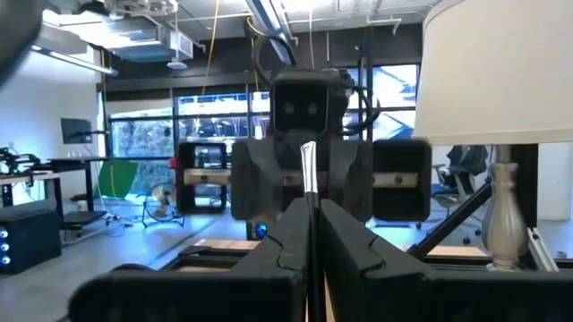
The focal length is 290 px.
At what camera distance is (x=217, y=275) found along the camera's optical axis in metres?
0.035

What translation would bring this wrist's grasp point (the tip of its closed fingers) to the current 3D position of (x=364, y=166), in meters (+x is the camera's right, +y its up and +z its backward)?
(0.043, 0.017, -0.093)

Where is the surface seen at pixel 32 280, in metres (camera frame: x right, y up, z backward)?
(-2.087, -0.954, -2.343)

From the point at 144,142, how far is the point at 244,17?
2444 mm

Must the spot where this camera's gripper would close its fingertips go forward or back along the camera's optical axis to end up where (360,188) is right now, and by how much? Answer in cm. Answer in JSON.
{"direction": "forward", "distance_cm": 8.7}

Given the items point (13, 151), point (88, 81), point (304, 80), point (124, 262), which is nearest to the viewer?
point (304, 80)

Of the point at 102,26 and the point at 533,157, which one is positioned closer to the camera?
the point at 533,157

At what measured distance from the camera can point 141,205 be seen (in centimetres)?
401.1

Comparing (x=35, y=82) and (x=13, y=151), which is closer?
(x=13, y=151)

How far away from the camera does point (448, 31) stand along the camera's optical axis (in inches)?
15.63

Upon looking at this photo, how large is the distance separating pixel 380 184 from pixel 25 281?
319.1cm

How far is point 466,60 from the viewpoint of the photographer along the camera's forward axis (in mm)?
372

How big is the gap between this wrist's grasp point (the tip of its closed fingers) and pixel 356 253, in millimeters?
44

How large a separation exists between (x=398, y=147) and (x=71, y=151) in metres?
4.322

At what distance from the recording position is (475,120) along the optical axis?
0.357m

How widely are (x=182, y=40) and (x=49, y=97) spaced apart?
1863 millimetres

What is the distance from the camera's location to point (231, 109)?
4.390m

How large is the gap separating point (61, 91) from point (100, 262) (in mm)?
2617

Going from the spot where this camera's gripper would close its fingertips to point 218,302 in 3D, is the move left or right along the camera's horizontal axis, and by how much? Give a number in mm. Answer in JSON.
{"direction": "left", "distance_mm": 19}

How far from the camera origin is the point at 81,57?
4.122m

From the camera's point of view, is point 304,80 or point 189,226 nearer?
point 304,80

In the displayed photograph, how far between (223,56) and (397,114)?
105.34 inches

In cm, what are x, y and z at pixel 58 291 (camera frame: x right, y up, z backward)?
(-174.3, -96.8, -217.5)

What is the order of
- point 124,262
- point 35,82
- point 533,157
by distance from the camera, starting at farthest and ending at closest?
1. point 35,82
2. point 124,262
3. point 533,157

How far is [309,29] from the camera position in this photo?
13.483ft

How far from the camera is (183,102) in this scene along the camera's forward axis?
4.492m

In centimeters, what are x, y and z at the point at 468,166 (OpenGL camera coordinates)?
(179.3, -3.0, -286.1)
